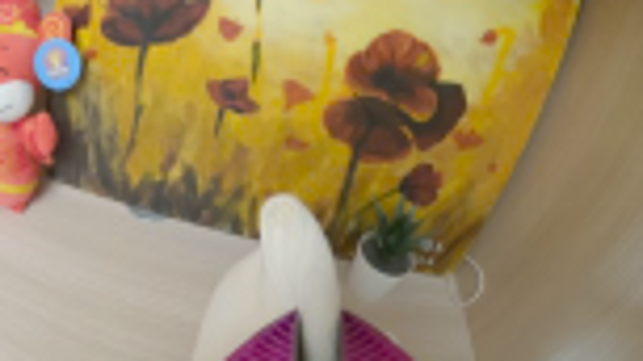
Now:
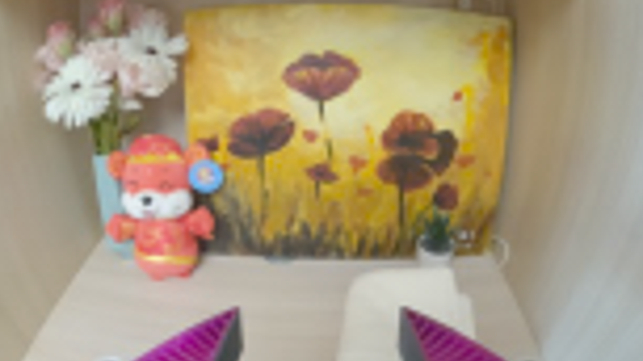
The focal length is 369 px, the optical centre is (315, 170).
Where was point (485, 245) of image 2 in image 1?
[451, 265]
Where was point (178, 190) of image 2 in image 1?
[14, 81]
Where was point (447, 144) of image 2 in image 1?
[449, 105]
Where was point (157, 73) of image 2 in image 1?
out of view
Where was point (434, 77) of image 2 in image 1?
out of view
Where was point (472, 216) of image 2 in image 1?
[449, 223]
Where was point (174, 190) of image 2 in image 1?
[8, 80]
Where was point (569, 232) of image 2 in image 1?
[603, 312]
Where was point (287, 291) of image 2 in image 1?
[143, 271]
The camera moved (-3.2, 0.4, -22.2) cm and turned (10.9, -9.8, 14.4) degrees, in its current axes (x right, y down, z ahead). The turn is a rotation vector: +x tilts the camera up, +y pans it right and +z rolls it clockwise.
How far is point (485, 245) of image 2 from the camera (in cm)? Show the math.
In image 1: (451, 265)
Lens distortion: too large to triangulate
Depth ≈ 56.8 cm
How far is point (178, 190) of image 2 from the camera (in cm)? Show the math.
In image 1: (14, 81)
Lens distortion: too large to triangulate
Depth ≈ 50.1 cm
